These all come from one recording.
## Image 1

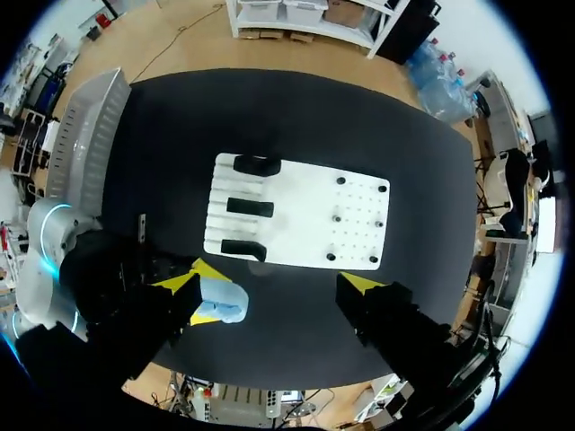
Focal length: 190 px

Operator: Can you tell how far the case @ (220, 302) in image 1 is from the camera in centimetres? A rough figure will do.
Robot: 13
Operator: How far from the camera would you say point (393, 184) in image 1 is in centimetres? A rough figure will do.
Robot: 30
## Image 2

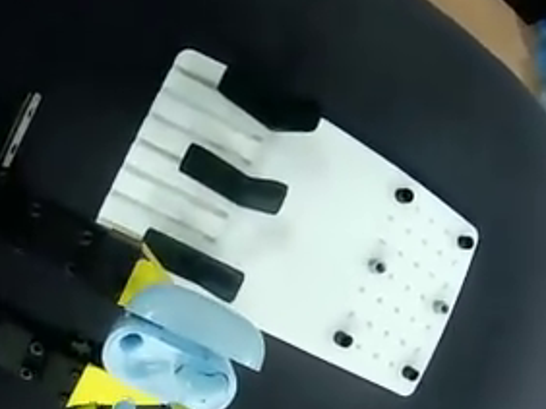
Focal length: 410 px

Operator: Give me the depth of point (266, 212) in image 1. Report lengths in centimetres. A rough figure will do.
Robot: 25
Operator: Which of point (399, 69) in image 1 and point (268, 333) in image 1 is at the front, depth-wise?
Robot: point (268, 333) in image 1
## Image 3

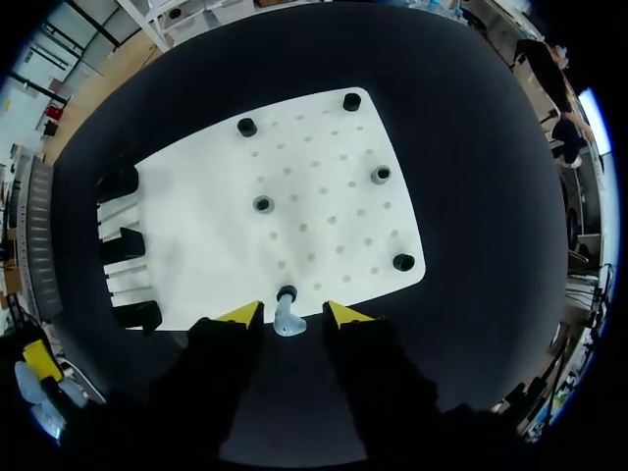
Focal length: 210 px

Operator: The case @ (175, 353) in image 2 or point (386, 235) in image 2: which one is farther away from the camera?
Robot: point (386, 235) in image 2
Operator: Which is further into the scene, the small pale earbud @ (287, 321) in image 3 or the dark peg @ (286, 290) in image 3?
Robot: dark peg
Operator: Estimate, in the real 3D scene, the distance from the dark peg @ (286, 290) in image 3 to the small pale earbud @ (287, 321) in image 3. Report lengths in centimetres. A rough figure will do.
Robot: 3
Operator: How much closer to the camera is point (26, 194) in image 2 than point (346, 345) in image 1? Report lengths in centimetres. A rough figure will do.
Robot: 17
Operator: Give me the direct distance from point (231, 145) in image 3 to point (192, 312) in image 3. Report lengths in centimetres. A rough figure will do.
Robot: 13
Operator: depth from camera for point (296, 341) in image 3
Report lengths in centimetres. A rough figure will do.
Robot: 14
